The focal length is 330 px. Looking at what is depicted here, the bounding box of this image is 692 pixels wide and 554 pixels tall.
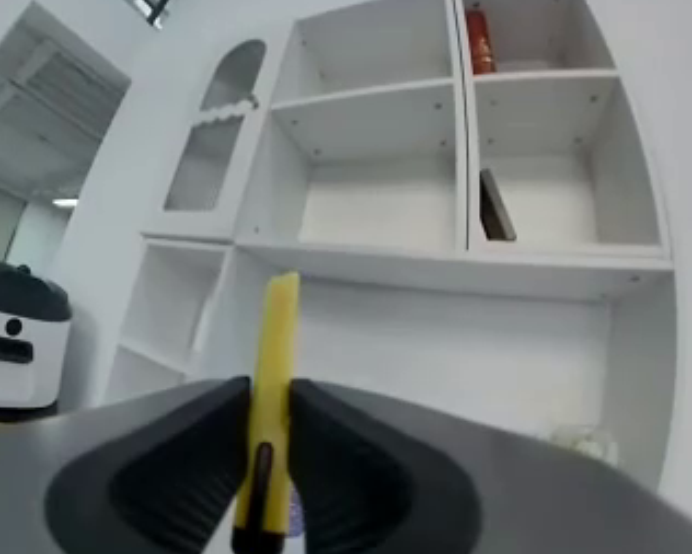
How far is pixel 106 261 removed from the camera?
1.115m

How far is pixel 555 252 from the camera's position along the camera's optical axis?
41.7cm

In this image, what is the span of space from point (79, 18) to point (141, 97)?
25.50 inches

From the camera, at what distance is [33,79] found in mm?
1585

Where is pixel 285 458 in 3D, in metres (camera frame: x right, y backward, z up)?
(-0.018, -0.107, -0.062)

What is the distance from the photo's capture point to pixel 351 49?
789 millimetres

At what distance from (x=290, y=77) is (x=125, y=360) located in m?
0.794

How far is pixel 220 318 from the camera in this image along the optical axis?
57.6cm

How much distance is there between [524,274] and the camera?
480 millimetres

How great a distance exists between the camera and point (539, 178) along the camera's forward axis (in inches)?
26.36

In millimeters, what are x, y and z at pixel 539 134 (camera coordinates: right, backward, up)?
(410, -612, 273)

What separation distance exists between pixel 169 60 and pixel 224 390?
202.0cm

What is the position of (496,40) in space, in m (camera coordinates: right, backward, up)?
(0.406, -0.686, 0.566)

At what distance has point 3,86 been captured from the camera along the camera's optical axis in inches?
59.58

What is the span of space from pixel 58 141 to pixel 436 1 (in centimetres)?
390.9

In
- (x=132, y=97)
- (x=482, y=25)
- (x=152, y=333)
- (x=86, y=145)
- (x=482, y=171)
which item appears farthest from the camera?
(x=86, y=145)

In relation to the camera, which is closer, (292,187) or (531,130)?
(531,130)

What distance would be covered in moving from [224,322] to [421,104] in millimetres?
561

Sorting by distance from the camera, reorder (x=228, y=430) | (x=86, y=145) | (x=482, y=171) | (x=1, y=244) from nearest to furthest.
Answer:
(x=228, y=430), (x=482, y=171), (x=86, y=145), (x=1, y=244)

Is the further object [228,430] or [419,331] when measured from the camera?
[419,331]

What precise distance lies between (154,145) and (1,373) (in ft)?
3.521

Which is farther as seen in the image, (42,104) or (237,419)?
(42,104)

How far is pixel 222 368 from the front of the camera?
600mm
